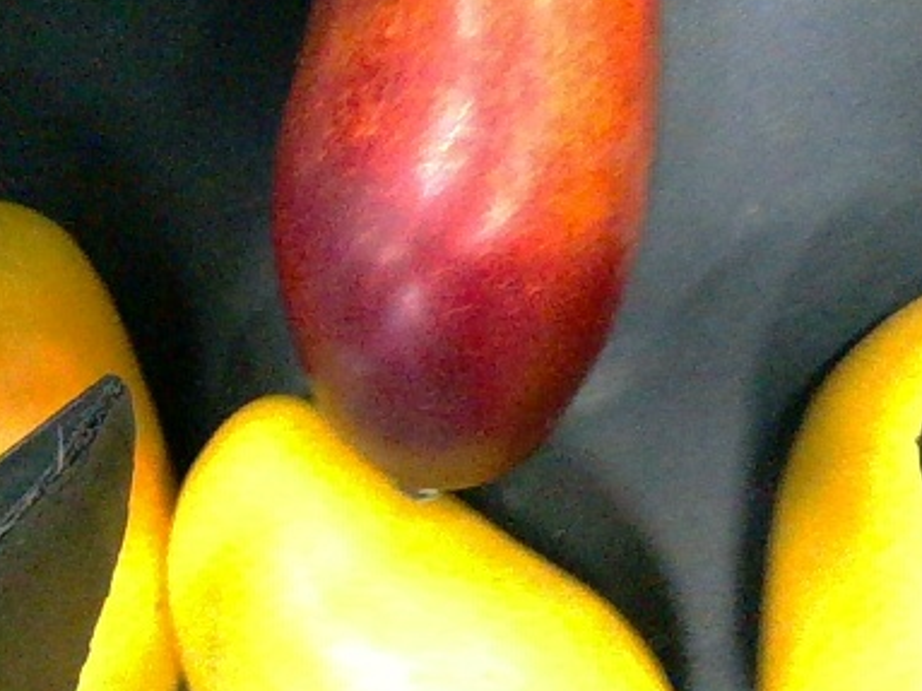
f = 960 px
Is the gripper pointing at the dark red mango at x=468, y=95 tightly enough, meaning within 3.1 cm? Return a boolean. true
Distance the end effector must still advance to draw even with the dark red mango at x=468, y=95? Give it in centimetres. approximately 4 cm
